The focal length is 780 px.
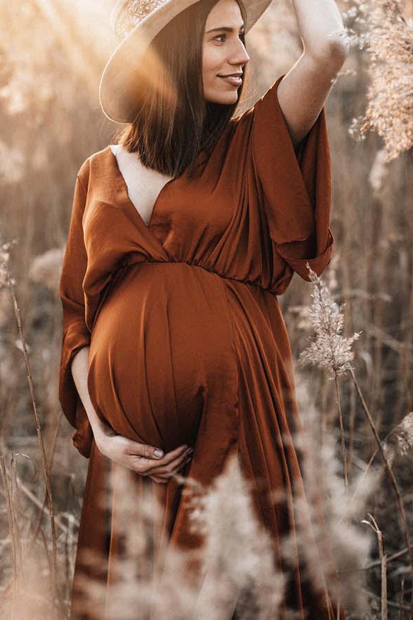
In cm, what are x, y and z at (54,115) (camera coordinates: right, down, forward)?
(-87, -112, 440)

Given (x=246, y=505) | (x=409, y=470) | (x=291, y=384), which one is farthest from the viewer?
(x=409, y=470)

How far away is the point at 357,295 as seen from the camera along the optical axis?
3.20 metres

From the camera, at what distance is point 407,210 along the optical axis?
3566 mm

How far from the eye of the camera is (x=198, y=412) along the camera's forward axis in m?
1.58

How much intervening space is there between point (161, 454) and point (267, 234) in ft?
1.70

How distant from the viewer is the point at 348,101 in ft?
14.6

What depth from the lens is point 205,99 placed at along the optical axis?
172 centimetres

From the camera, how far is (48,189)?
4.38 meters

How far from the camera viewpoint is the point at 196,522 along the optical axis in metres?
1.52

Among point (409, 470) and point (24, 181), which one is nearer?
point (409, 470)

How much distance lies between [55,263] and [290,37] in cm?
148

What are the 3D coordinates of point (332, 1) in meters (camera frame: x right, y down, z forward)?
(0.25, -0.61, 1.53)

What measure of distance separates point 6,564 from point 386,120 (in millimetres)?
1953

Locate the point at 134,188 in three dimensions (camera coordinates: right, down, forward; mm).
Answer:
(-163, -274, 1752)

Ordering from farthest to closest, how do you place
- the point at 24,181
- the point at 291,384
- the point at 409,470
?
the point at 24,181
the point at 409,470
the point at 291,384

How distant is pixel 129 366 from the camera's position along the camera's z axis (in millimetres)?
1600

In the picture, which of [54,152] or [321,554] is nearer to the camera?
[321,554]

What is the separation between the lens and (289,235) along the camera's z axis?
5.29ft

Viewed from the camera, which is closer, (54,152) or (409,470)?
(409,470)

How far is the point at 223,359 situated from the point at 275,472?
267 mm

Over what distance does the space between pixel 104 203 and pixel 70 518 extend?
1.11 m

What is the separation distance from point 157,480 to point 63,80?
332 cm
